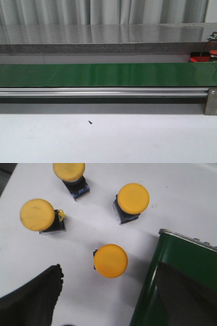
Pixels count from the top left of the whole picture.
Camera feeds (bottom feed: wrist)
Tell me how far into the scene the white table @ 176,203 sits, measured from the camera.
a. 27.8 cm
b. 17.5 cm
a. 27.8 cm
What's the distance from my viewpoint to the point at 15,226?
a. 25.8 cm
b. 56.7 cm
a. 25.8 cm
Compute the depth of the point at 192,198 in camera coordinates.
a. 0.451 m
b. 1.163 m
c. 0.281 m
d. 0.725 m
c. 0.281 m
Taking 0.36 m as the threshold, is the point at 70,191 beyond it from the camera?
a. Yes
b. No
b. No
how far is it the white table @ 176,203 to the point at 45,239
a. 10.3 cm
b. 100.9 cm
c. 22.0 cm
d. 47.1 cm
c. 22.0 cm
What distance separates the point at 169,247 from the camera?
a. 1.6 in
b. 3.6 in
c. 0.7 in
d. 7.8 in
d. 7.8 in
